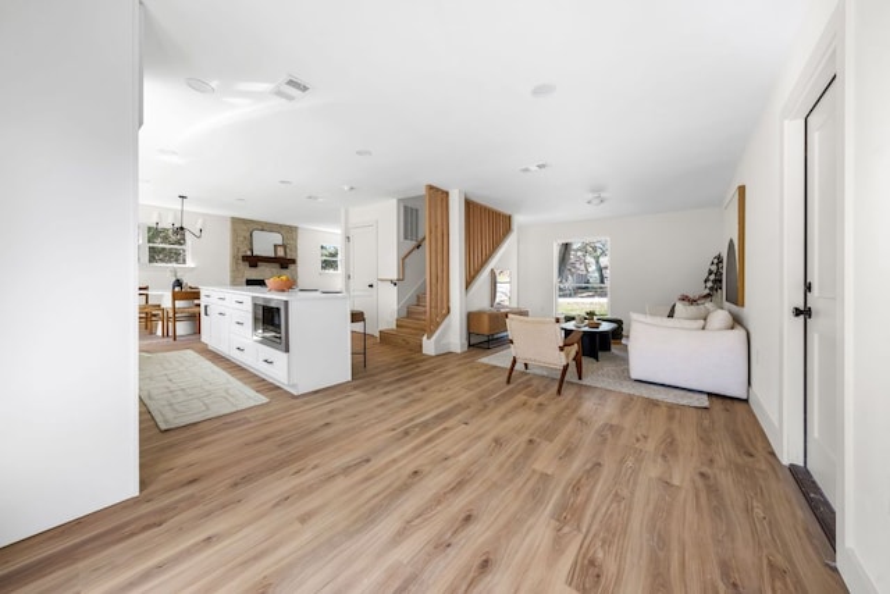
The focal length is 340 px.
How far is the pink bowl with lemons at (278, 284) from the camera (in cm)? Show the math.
Edge pixels: (265, 283), (295, 283)
True size ≈ 33.5 cm
Size in the image = 295 - 265 = 30 px
Depth = focal length * true size / size in the image = 340 * 33.5 / 30 = 379.7 cm
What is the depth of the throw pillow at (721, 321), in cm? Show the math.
Edge pixels: (705, 320), (734, 320)
True size ≈ 28.3 cm
Size in the image = 734 - 705 = 29 px
Depth = focal length * true size / size in the image = 340 * 28.3 / 29 = 331.8 cm
